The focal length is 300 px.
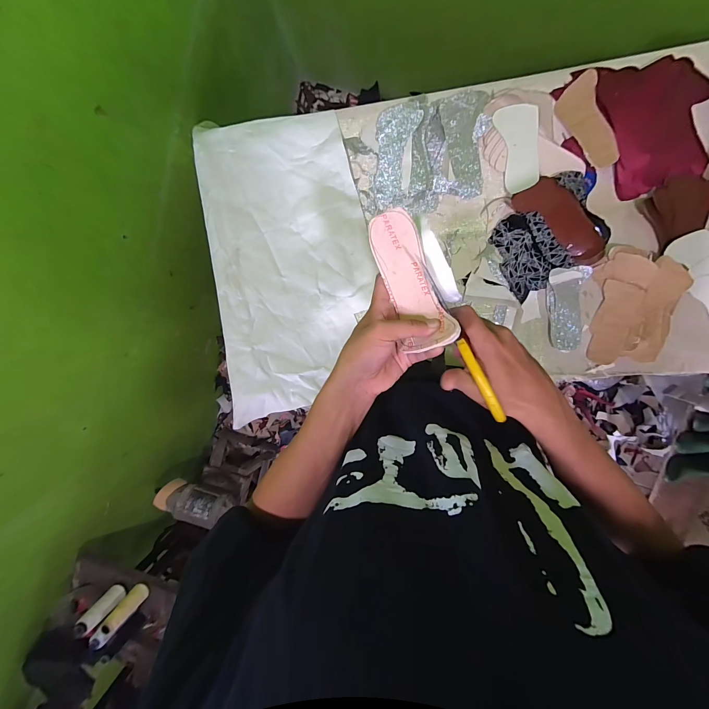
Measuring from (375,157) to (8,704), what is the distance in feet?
5.420

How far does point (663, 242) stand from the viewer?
1.926 ft

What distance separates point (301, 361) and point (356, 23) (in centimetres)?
116.9

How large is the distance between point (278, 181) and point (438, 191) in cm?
34.2

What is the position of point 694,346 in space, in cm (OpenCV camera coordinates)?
(69.2, -1.5, 61.5)

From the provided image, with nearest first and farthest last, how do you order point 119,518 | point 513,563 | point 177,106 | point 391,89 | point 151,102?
point 513,563
point 151,102
point 177,106
point 119,518
point 391,89

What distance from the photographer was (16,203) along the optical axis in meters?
0.538

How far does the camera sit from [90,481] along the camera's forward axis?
856 millimetres

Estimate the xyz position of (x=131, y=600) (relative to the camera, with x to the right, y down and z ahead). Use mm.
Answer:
(-586, 648, 797)

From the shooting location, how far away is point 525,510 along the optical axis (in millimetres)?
251

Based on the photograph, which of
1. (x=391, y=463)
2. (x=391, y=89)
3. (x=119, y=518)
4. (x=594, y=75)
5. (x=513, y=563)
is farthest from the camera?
(x=391, y=89)

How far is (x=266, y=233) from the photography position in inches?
26.64

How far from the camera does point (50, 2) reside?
0.485 meters

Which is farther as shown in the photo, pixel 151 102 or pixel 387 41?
pixel 387 41

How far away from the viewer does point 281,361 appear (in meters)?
0.714

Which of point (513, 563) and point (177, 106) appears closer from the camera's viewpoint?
point (513, 563)

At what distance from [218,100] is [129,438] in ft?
3.554

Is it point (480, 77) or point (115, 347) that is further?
point (480, 77)

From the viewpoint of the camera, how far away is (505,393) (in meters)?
0.319

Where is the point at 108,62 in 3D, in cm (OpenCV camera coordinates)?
(-47.9, -56.9, 59.0)

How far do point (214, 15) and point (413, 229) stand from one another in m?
1.011

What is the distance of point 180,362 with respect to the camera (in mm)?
1137

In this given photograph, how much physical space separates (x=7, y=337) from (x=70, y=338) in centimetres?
13.7
